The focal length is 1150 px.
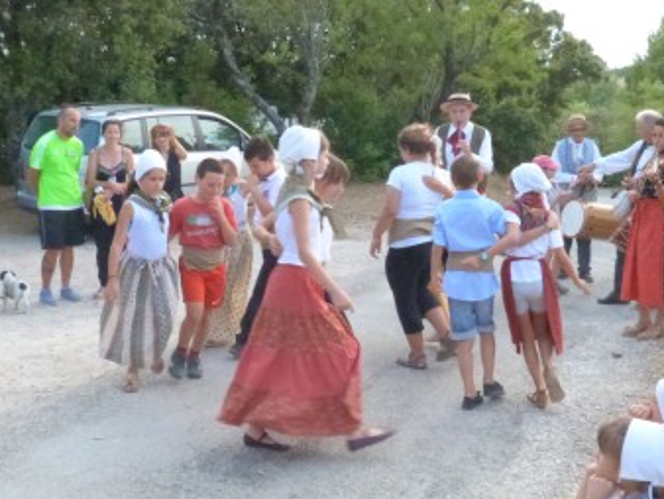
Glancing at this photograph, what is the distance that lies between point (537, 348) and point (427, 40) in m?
17.6

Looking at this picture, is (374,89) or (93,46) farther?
(374,89)

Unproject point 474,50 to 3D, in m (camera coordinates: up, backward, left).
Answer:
(4.30, -24.90, -3.07)

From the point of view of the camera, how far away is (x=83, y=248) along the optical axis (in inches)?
579

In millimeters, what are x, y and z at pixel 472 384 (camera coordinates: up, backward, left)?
(-861, -7359, -898)

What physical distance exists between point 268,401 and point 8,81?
41.2ft

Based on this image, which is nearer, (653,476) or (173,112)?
(653,476)

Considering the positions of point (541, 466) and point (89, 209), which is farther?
point (89, 209)

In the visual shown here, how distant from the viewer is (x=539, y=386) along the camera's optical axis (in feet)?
24.5

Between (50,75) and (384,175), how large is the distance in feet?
31.7

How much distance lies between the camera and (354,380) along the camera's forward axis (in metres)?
6.42

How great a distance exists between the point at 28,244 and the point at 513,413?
9696 mm

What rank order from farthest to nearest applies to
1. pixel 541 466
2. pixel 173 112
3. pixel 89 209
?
pixel 173 112 → pixel 89 209 → pixel 541 466

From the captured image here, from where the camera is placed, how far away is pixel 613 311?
35.5 ft

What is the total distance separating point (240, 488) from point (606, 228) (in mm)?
6419

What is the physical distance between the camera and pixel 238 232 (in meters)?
9.46

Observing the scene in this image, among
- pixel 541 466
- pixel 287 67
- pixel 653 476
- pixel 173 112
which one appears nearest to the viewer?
pixel 653 476

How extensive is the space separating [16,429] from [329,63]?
63.9ft

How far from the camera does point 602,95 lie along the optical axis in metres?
43.1

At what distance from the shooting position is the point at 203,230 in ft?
27.0

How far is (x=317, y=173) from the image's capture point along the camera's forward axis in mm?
6489

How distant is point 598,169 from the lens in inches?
405

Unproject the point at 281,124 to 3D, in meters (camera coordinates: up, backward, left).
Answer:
(2.74, -25.29, 1.10)
